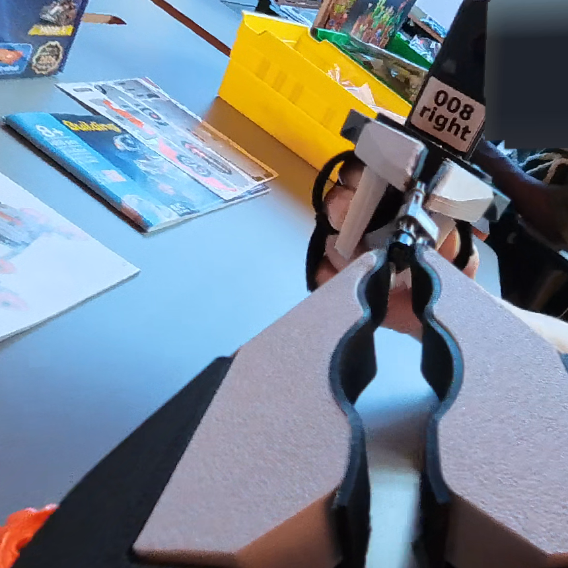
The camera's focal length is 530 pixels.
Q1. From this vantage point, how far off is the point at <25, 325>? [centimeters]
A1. Relative to the camera, the point at <25, 325> sits at a depth of 29.5 centimeters.

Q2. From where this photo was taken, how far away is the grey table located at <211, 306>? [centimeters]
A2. The distance between the lens and the grey table located at <211, 306> is 37.6 centimeters.

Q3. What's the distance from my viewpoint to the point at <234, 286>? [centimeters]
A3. The range from the camera to the point at <234, 286> is 40.4 centimeters.

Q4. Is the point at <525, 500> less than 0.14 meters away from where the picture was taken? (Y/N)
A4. Y.

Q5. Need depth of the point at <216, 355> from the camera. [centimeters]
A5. From the viewpoint of this photo, the point at <216, 355> is 34.1 centimeters away.

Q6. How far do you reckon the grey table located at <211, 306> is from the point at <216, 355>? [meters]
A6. A string stretched from the grey table located at <211, 306> to the point at <216, 355> would measure 0.046 meters.

